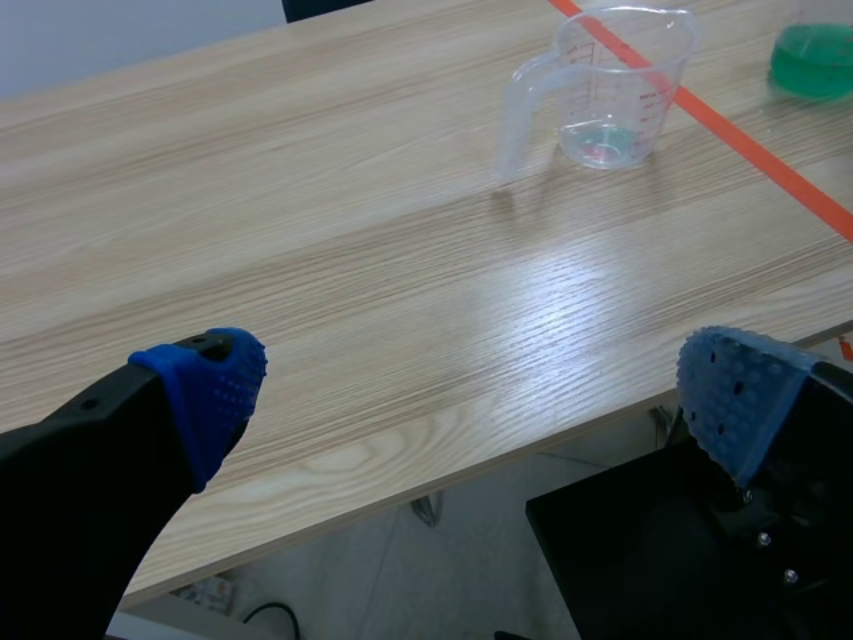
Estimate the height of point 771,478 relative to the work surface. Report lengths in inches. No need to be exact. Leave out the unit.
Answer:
7
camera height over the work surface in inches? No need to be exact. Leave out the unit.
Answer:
11
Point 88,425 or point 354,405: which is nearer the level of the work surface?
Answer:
point 354,405
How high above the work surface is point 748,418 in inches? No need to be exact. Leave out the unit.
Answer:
7
